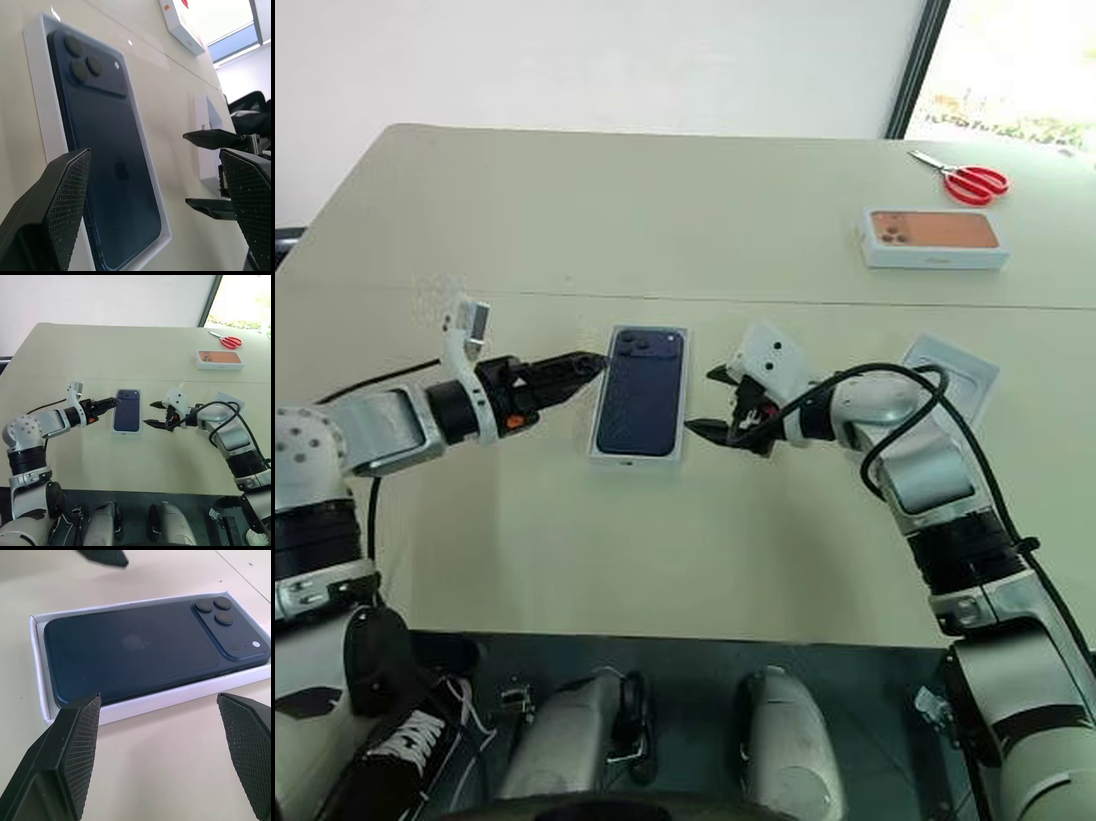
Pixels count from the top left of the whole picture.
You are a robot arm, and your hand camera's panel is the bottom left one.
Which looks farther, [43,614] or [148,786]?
[43,614]

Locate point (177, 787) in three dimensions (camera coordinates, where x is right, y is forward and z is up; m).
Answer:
(0.024, 0.124, -0.057)

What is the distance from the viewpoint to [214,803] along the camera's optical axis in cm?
11.7

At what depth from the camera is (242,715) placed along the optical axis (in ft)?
0.26

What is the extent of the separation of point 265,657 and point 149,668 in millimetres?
93

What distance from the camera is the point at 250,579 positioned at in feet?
0.89

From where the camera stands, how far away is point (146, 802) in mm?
119

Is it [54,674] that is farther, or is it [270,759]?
[54,674]

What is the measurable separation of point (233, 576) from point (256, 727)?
263 mm

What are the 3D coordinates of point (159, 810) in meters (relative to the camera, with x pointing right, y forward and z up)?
(0.012, 0.117, -0.066)

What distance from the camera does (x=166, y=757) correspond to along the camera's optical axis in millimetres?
135

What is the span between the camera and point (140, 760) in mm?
132

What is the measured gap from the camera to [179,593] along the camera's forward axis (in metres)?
0.24

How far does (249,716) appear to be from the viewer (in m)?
0.07
